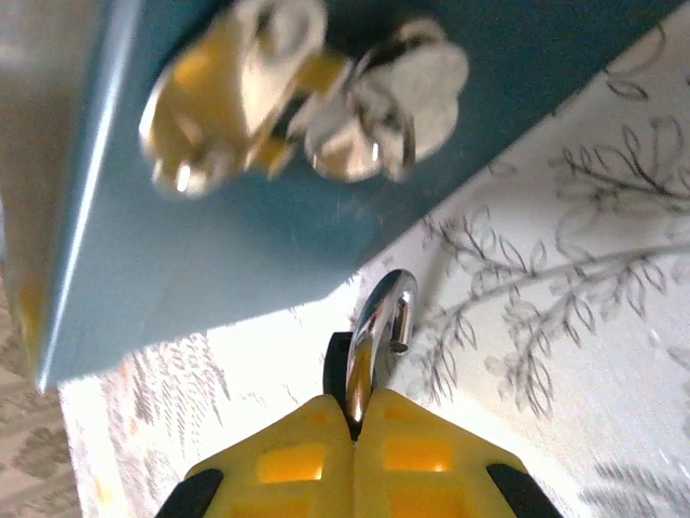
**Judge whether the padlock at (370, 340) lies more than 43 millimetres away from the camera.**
Yes.

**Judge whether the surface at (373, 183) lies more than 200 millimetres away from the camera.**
No.

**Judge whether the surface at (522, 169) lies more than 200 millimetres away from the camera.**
No.

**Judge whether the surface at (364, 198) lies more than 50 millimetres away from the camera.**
Yes.

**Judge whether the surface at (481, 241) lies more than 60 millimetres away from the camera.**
Yes.

